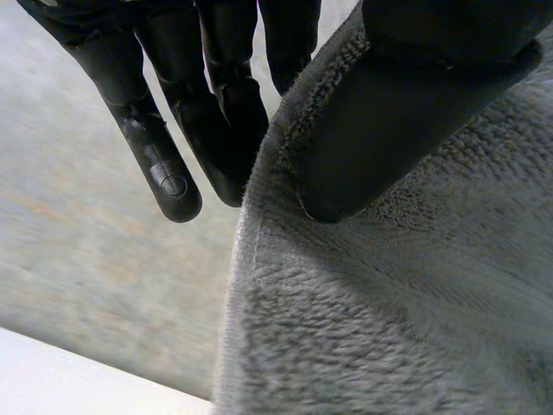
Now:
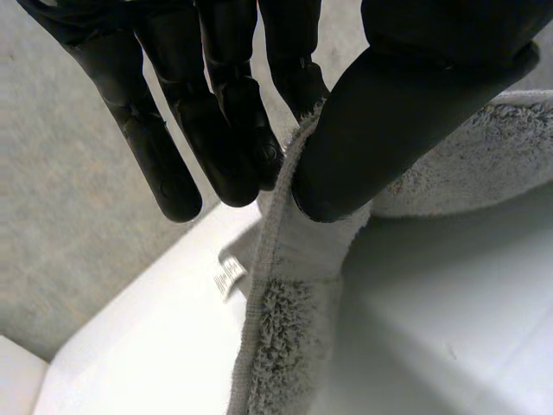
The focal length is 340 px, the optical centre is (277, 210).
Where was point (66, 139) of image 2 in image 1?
[222, 253]
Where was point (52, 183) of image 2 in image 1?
[223, 288]
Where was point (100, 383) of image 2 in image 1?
out of view
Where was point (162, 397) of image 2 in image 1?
out of view
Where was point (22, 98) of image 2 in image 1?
[188, 237]
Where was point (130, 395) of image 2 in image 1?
out of view
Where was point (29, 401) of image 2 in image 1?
out of view
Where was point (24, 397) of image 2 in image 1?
out of view
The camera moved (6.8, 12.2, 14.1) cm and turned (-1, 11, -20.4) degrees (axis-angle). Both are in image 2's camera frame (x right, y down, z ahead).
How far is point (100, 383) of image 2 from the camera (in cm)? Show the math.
In image 1: out of view, so can't triangulate
Depth by eye: about 41.9 cm
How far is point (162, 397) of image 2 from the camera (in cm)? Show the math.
In image 1: out of view, so can't triangulate
Depth by eye: about 32.7 cm
